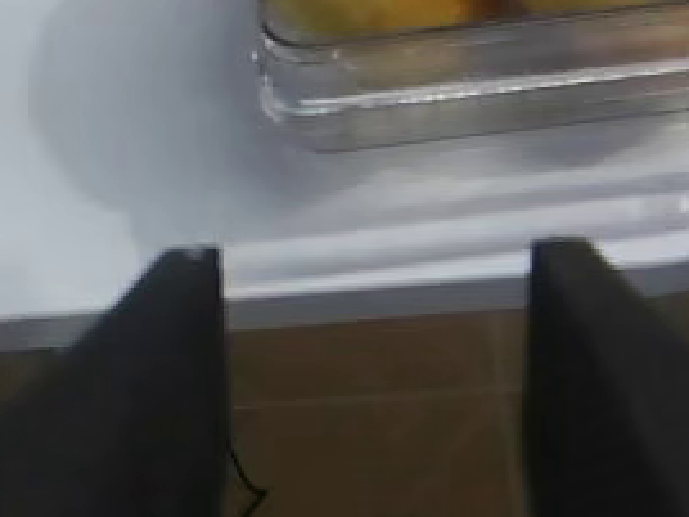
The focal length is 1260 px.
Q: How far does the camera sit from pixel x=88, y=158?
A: Roughly 0.302 m from the viewpoint.
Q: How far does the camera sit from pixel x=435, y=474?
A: Roughly 1.051 m from the viewpoint.
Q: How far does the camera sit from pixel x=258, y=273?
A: Roughly 0.287 m from the viewpoint.
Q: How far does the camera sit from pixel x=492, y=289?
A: Roughly 0.288 m from the viewpoint.
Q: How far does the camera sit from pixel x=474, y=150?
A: Roughly 0.298 m from the viewpoint.
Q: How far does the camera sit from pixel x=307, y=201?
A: Roughly 0.294 m from the viewpoint.
